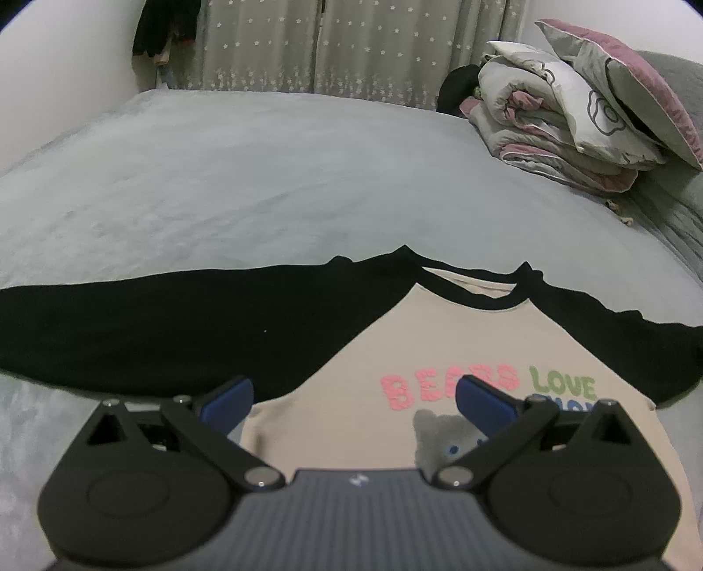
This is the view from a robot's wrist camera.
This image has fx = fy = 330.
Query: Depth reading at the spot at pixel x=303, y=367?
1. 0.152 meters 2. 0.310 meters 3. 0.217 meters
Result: 3.
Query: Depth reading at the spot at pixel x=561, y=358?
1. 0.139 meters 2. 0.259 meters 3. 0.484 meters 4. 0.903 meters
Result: 2.
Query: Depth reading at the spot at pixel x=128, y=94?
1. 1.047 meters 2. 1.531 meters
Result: 2.
